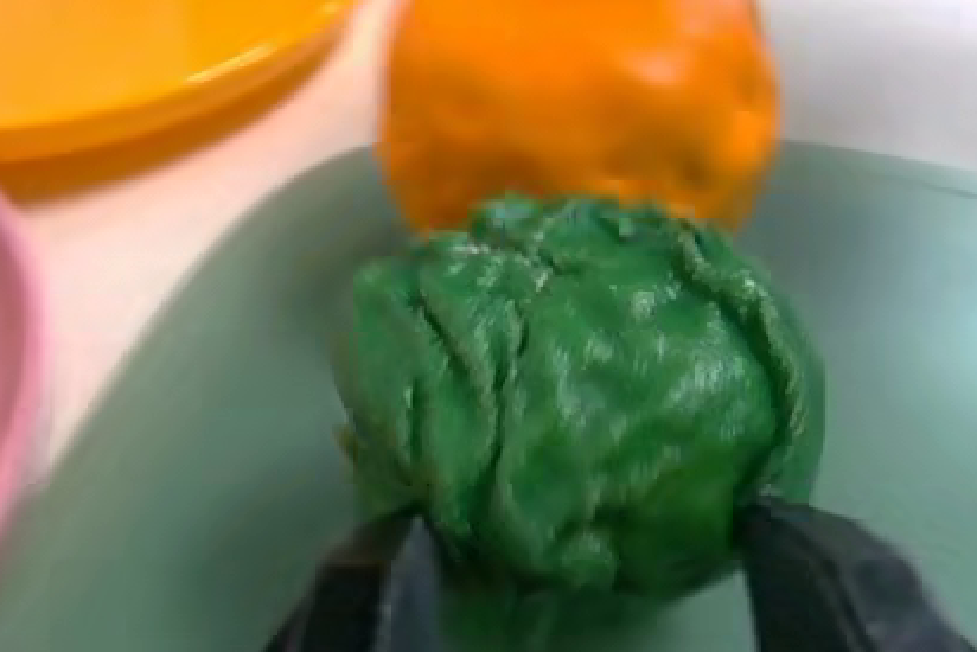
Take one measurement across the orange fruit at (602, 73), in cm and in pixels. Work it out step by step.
True size ≈ 6.6 cm
Endpoints: (388, 77), (775, 71)
Size in the image = sqrt((775 - 388)^2 + (77 - 71)^2) = 387 px
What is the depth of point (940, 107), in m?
0.235
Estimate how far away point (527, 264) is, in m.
0.103
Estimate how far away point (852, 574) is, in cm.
7.6
